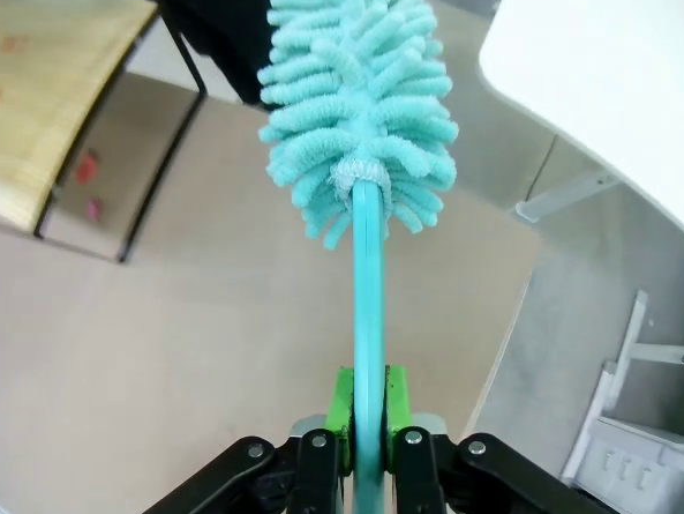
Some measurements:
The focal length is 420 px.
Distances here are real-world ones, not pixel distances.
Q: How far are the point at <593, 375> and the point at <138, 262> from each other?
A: 150.0 cm.
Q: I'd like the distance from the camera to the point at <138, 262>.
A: 39.4 cm.
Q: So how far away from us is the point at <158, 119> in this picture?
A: 41.3 cm.
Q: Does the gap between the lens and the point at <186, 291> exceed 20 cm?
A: Yes.
